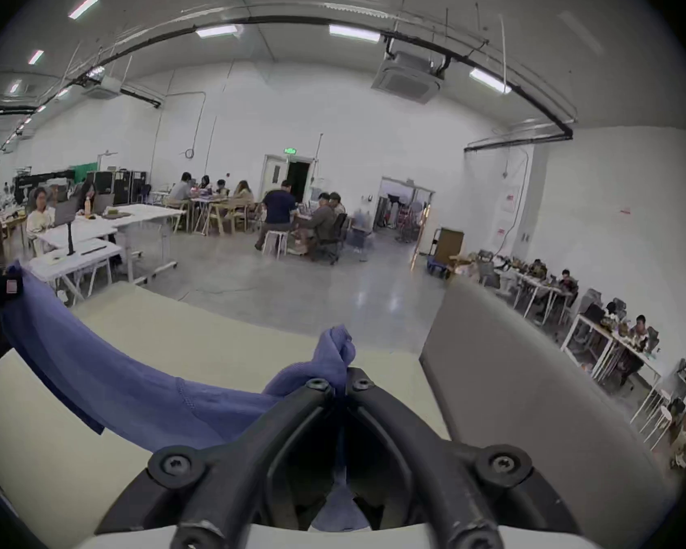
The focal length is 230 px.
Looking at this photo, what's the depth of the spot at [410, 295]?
3.66 metres
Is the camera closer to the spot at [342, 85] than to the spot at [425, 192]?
Yep
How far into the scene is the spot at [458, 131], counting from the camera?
5.82 metres
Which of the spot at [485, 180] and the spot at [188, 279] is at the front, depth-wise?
The spot at [188, 279]
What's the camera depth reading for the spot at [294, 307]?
2.44 metres
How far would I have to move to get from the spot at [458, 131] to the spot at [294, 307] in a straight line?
7.28 metres
